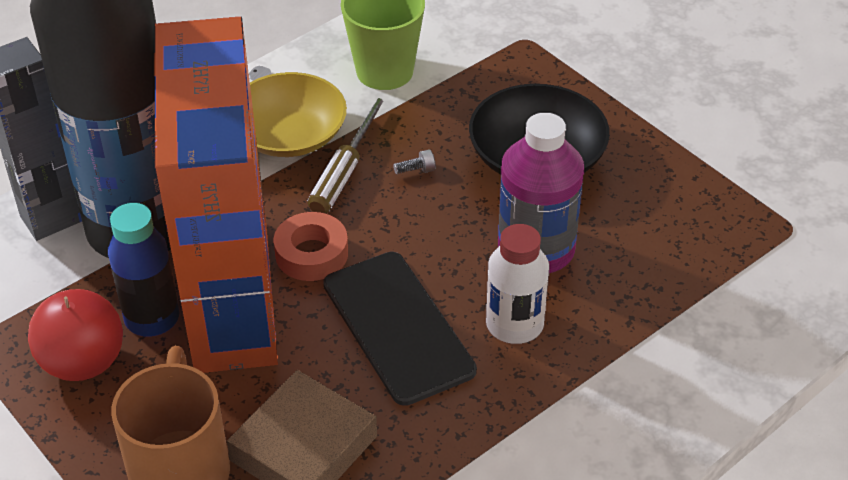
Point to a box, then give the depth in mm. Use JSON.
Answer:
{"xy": [302, 433], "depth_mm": 1037}

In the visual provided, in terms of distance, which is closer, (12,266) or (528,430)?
(528,430)

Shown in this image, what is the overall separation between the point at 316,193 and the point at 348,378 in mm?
186

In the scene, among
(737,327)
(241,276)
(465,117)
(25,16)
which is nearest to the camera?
(241,276)

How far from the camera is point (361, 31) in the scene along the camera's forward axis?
128.5 centimetres

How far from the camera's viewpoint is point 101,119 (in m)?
1.077

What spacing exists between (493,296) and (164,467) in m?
0.284

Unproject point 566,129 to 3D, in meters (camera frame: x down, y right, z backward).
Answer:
(-0.099, 0.128, -1.291)

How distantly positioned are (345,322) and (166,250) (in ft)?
0.500

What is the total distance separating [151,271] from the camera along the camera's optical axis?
1085mm

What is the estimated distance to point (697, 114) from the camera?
131.7 cm

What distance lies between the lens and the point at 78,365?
1067mm

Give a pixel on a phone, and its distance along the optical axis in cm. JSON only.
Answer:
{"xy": [399, 328], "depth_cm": 112.8}

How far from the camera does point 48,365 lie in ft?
3.511

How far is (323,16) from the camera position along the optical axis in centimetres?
293.4

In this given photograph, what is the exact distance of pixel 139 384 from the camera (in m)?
1.013

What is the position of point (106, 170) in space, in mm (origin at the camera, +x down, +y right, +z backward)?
(-54, -246, -1114)

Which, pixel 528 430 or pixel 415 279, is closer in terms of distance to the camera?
pixel 528 430

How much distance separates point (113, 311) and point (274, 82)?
1.028ft
